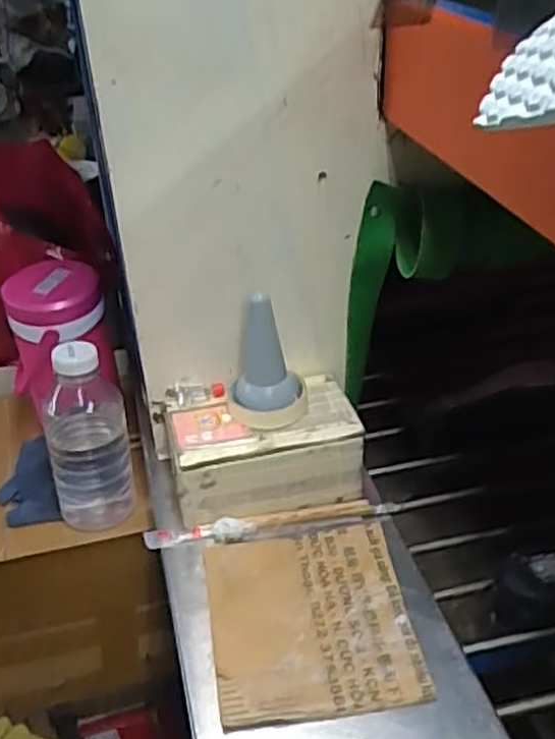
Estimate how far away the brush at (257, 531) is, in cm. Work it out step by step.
Edge pixels: (142, 537), (399, 511)
Real size across the line of sight ≈ 26.5 cm
Size in pixels = √((399 - 142)² + (537 - 511)²) = 258 px
Focal length ≈ 750 px
Depth = focal length × real size / size in pixels = 750 × 26.5 / 258 = 77.0 cm
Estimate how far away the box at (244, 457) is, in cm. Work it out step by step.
Edge pixels: (170, 464), (365, 431)
Real size across the line of sight ≈ 21.2 cm
Size in pixels = √((365 - 170)² + (464 - 431)²) = 198 px
Depth = focal length × real size / size in pixels = 750 × 21.2 / 198 = 80.3 cm
